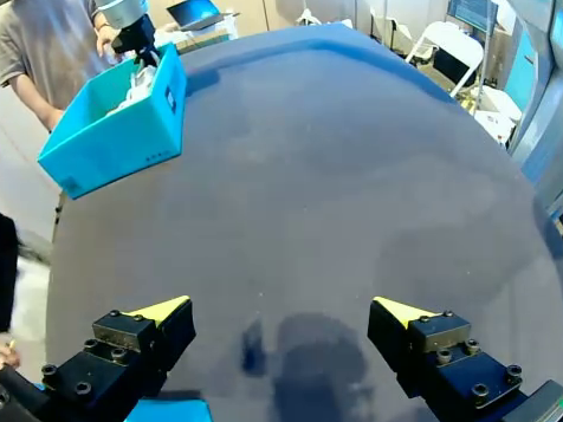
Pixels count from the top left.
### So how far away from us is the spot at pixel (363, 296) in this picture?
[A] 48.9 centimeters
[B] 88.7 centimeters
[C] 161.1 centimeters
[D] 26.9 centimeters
D

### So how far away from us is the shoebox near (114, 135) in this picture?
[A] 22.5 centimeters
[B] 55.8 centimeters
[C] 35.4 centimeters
C

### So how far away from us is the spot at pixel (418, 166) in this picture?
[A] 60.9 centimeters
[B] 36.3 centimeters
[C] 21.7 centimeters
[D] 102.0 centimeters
B

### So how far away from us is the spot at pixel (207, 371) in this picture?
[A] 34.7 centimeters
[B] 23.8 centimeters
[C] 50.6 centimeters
B

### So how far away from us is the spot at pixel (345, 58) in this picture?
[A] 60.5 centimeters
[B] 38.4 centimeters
A

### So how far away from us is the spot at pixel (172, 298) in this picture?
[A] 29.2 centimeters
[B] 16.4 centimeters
A

